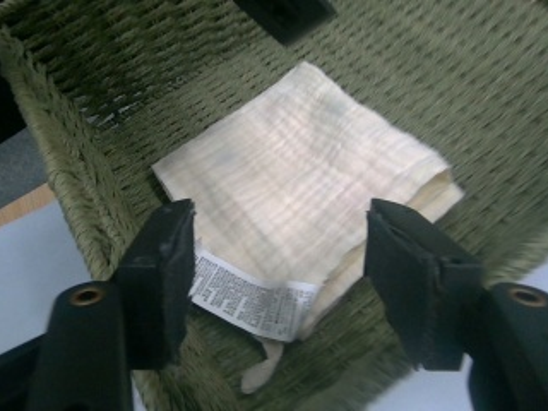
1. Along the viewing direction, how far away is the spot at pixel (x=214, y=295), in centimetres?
20.3 cm
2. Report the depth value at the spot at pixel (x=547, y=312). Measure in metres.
0.065 m
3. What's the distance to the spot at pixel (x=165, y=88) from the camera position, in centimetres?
30.5 cm
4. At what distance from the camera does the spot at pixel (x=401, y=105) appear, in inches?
10.9 in
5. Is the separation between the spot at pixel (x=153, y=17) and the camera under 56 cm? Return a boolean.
true
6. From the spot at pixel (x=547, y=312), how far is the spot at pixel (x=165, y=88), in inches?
11.8 in
